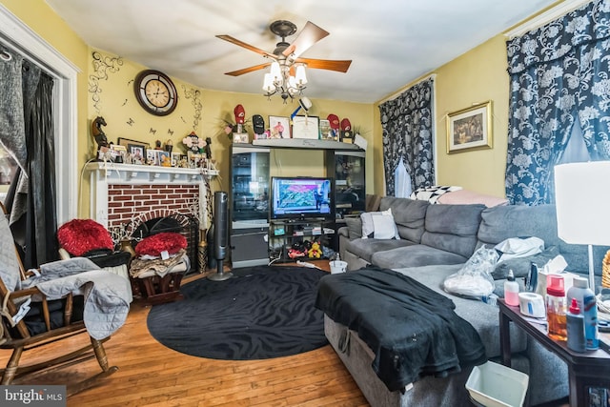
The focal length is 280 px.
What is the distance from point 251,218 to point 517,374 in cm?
333

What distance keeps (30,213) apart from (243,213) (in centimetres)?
221

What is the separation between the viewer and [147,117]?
3.34m

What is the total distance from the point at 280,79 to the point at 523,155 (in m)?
2.19

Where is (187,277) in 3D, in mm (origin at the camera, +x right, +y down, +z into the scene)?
(-1468, 927, 3461)

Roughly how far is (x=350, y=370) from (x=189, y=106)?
3.73m

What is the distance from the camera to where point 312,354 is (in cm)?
186

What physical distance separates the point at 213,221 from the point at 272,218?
858mm

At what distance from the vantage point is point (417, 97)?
3602 mm

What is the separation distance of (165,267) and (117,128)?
165cm

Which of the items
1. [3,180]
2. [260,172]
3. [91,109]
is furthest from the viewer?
[260,172]

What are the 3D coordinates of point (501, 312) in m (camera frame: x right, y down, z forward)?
(0.86, 0.47, 1.21)

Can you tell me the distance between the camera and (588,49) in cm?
195

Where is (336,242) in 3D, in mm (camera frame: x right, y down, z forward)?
(498, 609, 4328)

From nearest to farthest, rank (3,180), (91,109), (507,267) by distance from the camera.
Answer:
(507,267), (3,180), (91,109)

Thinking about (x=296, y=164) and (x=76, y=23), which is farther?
(x=296, y=164)

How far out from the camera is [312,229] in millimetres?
4258

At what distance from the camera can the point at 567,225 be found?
3.60ft

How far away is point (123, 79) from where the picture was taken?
3086 millimetres

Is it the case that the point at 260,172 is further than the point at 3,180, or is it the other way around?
the point at 260,172

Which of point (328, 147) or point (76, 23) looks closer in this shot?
point (76, 23)

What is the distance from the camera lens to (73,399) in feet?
4.83

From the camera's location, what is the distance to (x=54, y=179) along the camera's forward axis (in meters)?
2.38
